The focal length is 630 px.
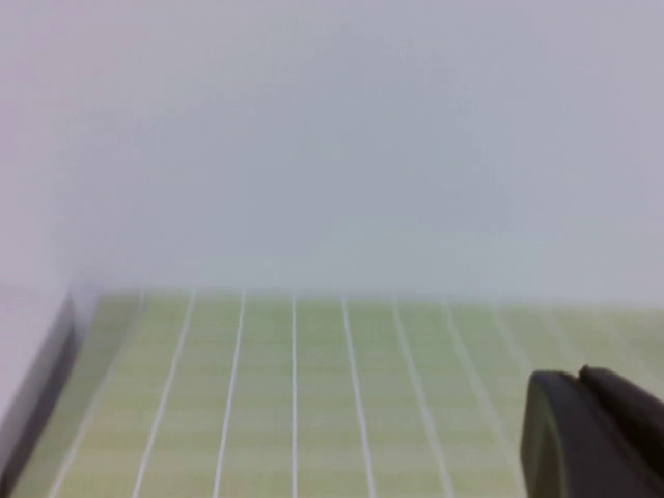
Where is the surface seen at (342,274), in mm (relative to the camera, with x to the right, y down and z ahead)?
(8, 17, 586)

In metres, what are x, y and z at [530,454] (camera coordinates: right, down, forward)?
(0.035, 0.035, 0.112)

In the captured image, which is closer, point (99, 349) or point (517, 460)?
point (517, 460)

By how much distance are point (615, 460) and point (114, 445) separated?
37.6 centimetres

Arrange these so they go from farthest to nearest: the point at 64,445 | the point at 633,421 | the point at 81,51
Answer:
the point at 81,51
the point at 64,445
the point at 633,421

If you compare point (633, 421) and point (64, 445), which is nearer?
point (633, 421)

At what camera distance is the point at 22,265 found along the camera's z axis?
22.21 inches

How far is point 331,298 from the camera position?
0.59 metres

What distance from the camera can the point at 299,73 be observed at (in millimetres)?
514

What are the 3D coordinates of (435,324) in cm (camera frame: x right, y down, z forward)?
(8.9, 6.1, 55.9)

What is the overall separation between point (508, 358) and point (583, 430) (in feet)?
1.45

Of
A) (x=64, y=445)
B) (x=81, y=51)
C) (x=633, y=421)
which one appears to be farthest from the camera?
(x=81, y=51)

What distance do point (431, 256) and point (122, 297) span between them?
0.938 feet

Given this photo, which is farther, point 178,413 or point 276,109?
point 276,109

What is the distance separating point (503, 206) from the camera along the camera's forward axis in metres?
0.58

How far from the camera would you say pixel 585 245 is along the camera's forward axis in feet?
1.95

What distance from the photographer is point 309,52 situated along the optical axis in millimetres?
509

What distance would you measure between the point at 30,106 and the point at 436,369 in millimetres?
385

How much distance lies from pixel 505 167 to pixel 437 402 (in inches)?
8.88

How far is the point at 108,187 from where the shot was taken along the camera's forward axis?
1.772 ft

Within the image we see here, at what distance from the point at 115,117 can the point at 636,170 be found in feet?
1.49

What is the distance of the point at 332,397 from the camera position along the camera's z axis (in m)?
0.46

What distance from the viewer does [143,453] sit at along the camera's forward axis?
1.299 feet
